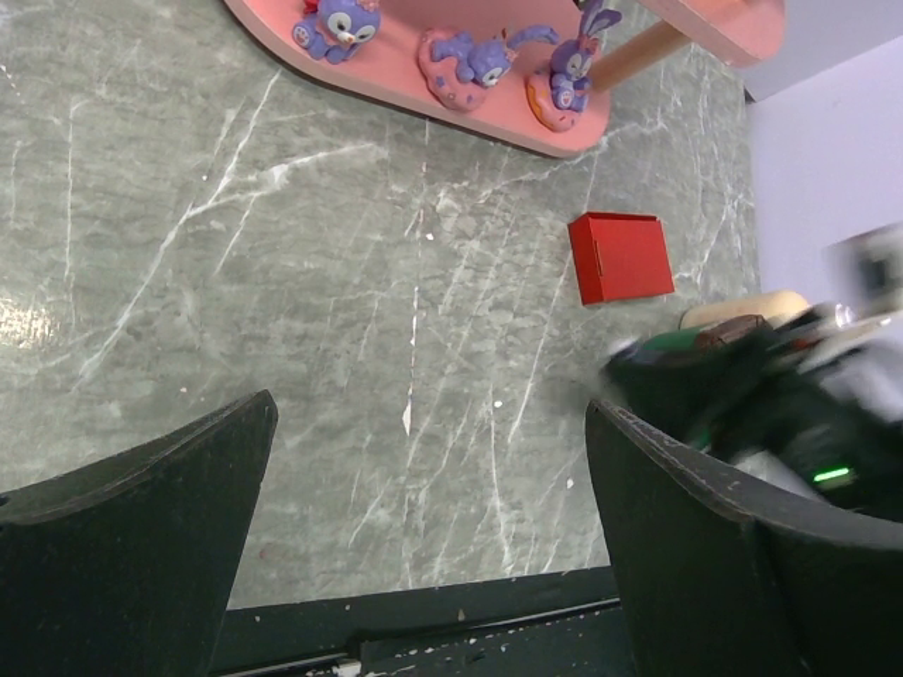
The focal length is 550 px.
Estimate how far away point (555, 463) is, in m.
0.476
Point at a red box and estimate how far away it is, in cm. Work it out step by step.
Position in the image: (622, 264)
Edge pixels: (613, 213), (627, 298)
Span in the image = √((627 - 613)² + (298 - 213)²) = 86 px
Real span ≈ 8.5 cm
Distance from the camera = focal length · real span / span in the image = 550 · 8.5 / 86 = 54.4 cm
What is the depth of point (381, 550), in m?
0.364
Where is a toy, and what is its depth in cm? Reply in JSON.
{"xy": [333, 28], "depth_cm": 32.3}
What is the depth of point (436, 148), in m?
0.444
